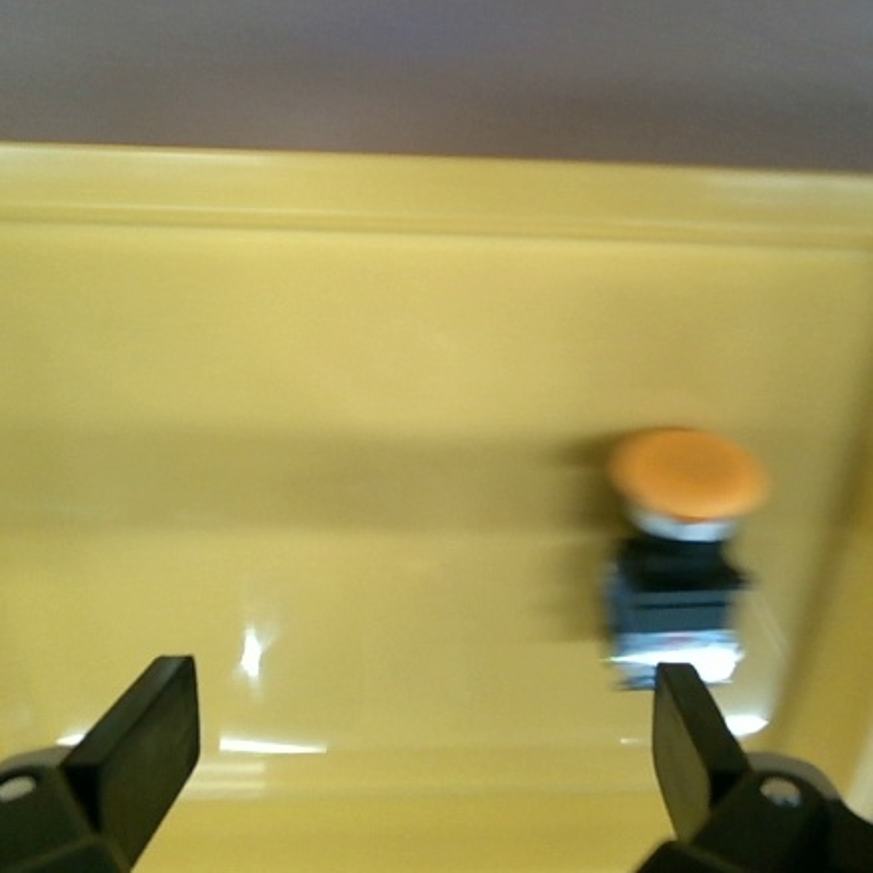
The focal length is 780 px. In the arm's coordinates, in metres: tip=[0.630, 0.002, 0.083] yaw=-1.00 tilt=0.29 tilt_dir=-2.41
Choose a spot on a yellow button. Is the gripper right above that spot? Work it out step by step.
Yellow button: at (681, 543)
Going straight down, the gripper lands at: (434, 482)
Offset right in the picture ~ 0.070 m
Offset up in the picture ~ -0.007 m
Picture right, in the arm's axes = (cos(yaw), sin(yaw)) = (cos(-1.00), sin(-1.00)) = (0.540, -0.841)
Picture up, in the arm's axes = (-sin(yaw), cos(yaw)) = (0.841, 0.540)
Move = offset right * picture right + offset up * picture up = 0.070 * (0.540, -0.841) + (-0.007) * (0.841, 0.540) = (0.032, -0.063) m
Goal = tip + move = (0.630, 0.002) + (0.032, -0.063) = (0.662, -0.061) m
Distance to move = sqrt(0.032**2 + (-0.063)**2) = 0.071 m
Lined up (within 0.02 m)? 0.071 >= 0.02, so no
